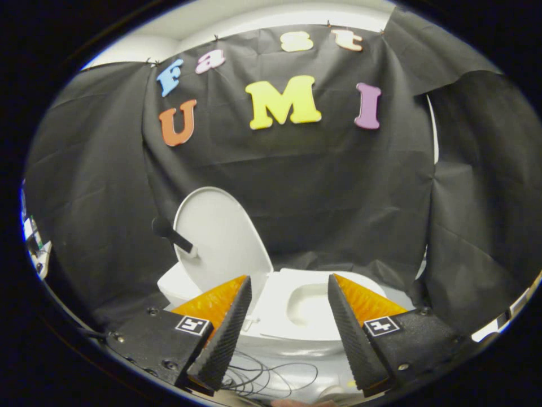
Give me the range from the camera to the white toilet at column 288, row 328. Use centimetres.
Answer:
38.4 cm.
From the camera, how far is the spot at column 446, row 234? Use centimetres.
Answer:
That's 56.5 cm.
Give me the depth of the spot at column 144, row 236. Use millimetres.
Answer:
Maybe 1075 mm.
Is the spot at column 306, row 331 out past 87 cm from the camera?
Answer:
No.
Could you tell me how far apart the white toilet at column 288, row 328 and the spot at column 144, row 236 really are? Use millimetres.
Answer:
I'd say 1207 mm.
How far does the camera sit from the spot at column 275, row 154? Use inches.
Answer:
41.0 in, roughly.
